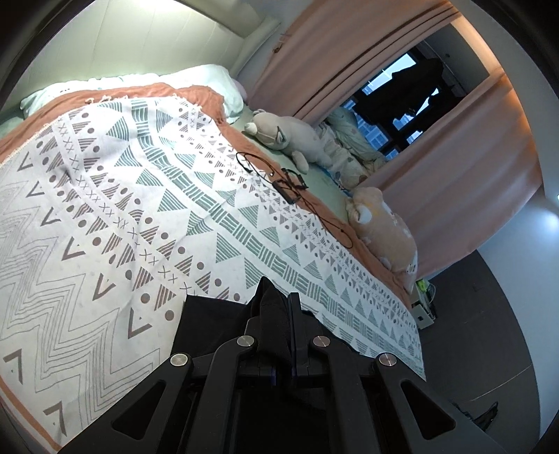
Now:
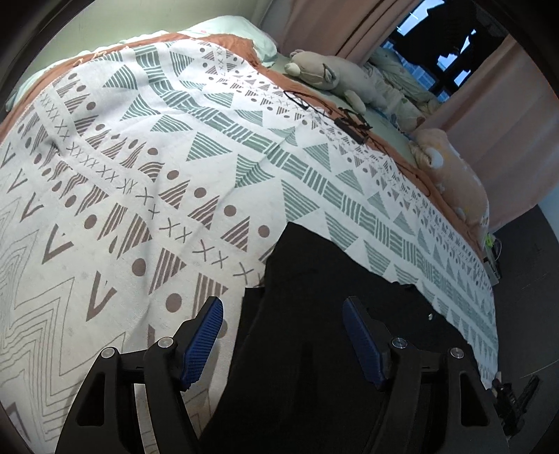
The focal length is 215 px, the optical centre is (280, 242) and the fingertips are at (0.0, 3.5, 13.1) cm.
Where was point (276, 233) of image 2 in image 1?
[208, 268]
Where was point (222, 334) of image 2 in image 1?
[171, 318]
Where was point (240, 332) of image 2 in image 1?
[182, 319]
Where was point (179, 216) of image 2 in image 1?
[151, 249]
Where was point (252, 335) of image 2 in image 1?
[187, 320]
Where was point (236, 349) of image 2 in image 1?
[177, 327]
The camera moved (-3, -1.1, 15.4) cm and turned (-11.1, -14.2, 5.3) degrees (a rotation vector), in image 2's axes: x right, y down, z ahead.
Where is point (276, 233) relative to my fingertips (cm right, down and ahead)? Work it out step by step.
Match in image 1: (208, 268)
Lens distortion: too large to triangulate
Depth by eye ≈ 25.1 cm
Right of the camera = (x - centre x) · depth / focal length = (276 - 280) · 25.1 / 215 = -0.5 cm
Down from the camera = (y - centre y) · depth / focal length = (233 - 242) · 25.1 / 215 = -1.1 cm
From the fingertips = (right, down, depth) - fingertips = (-0.5, -1.1, 25.1) - (0.0, 3.5, 13.1) = (-0.5, -4.6, 12.0) cm
Is that point where the fingertips would close? no
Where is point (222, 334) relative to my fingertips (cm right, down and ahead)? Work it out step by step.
Match in image 1: (171, 318)
Lens distortion: too large to triangulate
Depth by eye ≈ 16.3 cm
Right of the camera ≈ -4.9 cm
Down from the camera ≈ 7.7 cm
From the fingertips = (right, down, depth) - fingertips = (-4.9, 7.7, 16.3) - (0.0, 3.5, 13.1) = (-4.9, 4.2, 3.2) cm
Is that point where the fingertips would close? no
